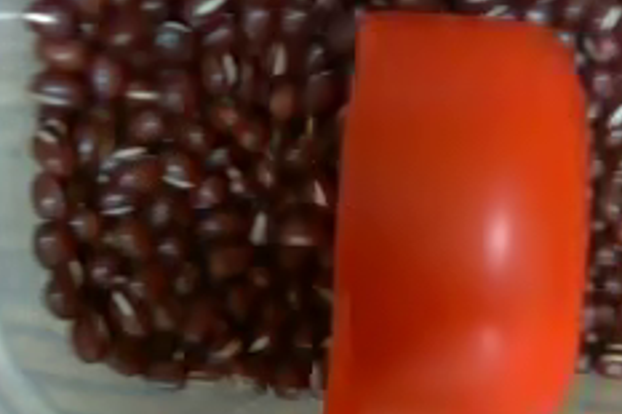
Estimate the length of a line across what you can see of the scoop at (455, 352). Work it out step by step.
Real size ≈ 2.9 cm
Endpoints: (335, 342), (572, 363)
Size in the image = √((572 − 335)² + (363 − 342)²) = 238 px
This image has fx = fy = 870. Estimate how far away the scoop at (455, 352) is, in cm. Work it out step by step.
Distance from the camera = focal length × real size ÷ size in the image = 870 × 2.9 ÷ 238 = 10.6 cm
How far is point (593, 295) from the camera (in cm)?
15.3
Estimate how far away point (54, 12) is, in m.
0.125
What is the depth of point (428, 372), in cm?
10.2
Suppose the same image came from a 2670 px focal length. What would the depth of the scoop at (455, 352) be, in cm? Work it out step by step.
Distance from the camera = focal length × real size ÷ size in the image = 2670 × 2.9 ÷ 238 = 32.5 cm
